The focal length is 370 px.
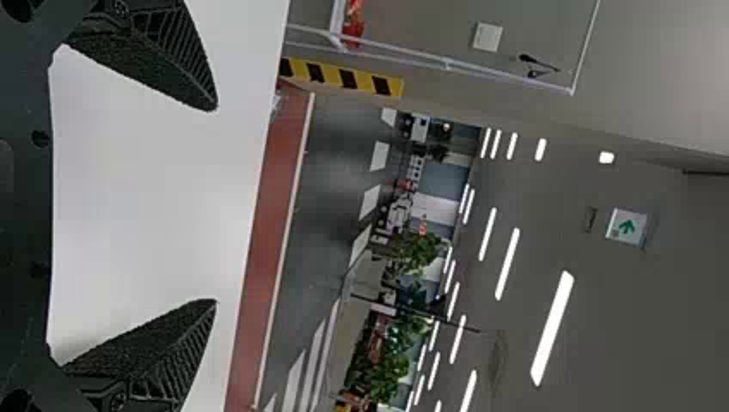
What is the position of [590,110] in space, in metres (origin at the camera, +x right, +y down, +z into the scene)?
(1.125, -0.469, 1.841)

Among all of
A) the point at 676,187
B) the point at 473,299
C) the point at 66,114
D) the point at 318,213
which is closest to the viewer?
the point at 66,114

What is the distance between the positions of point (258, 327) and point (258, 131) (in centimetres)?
286.3

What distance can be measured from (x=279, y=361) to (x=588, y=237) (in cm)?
341.5

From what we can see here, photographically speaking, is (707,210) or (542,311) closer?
(707,210)

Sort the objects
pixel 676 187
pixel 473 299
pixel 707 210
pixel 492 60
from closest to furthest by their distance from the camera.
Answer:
pixel 492 60, pixel 707 210, pixel 676 187, pixel 473 299

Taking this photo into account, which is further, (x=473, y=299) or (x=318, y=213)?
(x=473, y=299)

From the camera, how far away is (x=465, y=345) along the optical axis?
7.68m

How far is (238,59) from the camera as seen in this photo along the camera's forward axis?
0.42 m

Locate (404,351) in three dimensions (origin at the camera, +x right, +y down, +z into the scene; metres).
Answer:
(1.192, 4.368, 11.048)

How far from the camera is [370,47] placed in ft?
6.49

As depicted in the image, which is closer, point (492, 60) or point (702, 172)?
point (492, 60)

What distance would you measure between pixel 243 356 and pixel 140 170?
293.1 cm

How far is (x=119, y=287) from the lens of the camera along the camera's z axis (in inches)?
12.98

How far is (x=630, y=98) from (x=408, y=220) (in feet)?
34.63

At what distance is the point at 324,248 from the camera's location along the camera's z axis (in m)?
4.77

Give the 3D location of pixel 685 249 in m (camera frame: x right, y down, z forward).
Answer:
(2.061, 0.292, 2.370)

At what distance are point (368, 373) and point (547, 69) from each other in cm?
1029.3

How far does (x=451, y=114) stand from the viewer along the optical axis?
2.29 metres

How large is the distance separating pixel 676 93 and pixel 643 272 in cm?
152.3

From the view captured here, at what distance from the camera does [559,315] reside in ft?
13.11

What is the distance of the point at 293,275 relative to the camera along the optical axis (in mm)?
3698

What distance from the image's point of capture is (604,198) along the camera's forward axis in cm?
357.4
